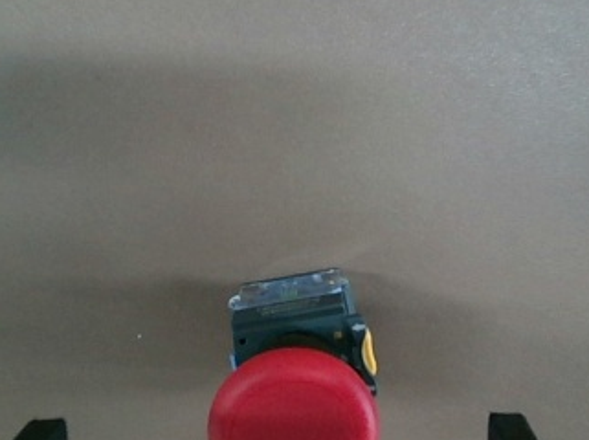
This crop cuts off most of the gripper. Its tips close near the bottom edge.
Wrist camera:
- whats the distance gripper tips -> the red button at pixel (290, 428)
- Around 0.8 cm
